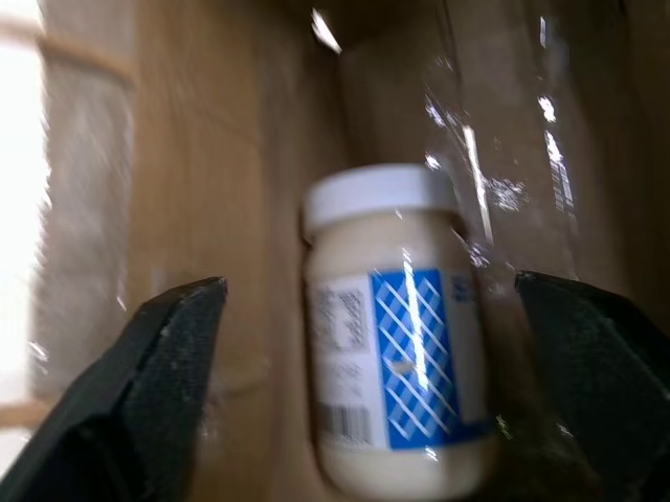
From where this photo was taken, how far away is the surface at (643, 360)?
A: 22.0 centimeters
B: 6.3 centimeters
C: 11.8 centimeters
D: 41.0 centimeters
B
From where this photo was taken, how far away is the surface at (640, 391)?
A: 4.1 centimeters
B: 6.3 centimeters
B
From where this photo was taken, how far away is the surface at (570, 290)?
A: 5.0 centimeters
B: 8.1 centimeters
B
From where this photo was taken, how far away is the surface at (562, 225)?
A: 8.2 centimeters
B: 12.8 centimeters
B
